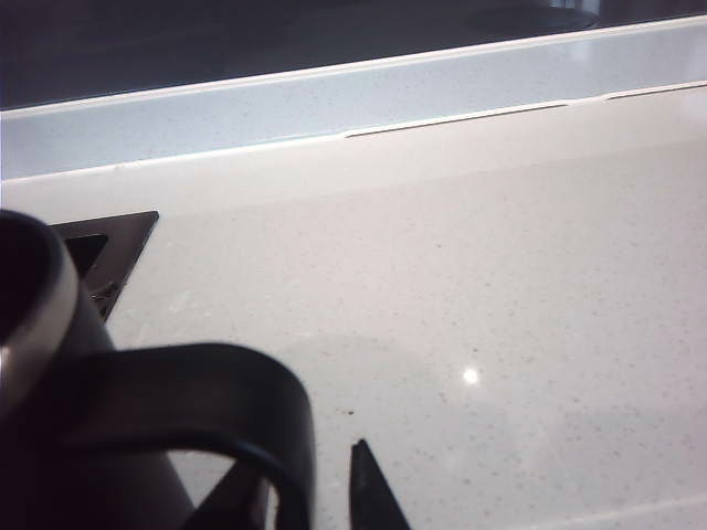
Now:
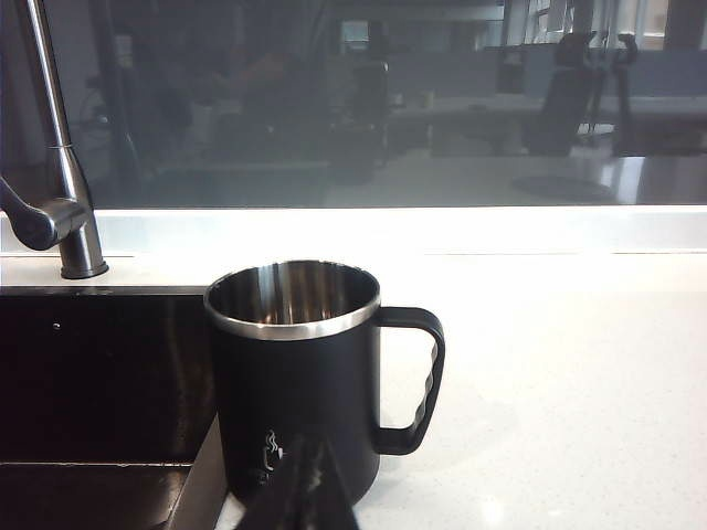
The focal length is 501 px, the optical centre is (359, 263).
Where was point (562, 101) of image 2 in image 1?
out of view
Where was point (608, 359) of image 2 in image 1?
[651, 281]
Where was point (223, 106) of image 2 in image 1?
out of view
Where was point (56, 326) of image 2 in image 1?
out of view
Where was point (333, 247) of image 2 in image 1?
[221, 144]
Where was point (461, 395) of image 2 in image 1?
[415, 401]
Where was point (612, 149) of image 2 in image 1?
out of view
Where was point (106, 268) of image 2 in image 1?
out of view
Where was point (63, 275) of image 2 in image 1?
out of view
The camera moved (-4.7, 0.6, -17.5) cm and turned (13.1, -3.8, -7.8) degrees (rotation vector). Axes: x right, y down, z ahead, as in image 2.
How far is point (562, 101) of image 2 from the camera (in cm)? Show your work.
In image 1: out of view, so can't triangulate
Depth ≈ 57.8 cm
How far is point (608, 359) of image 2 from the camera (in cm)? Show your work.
In image 1: (651, 281)
Lens distortion: small
With the camera's turn undone = (651, 281) rotated by (-13.1, 3.8, 7.8) degrees = (698, 448)
Disparity in x = 698 − 608 = 90 px
Pixels from centre = 698 − 359 = 339 px
Depth = (focal length × move right − pixels from centre × move ahead) / disparity = (501 × (-4.7) − 339 × (-17.5)) / 90 = (-2354.7 − (-5932.5)) / 90 = 3577.8 / 90 = 39.8 cm
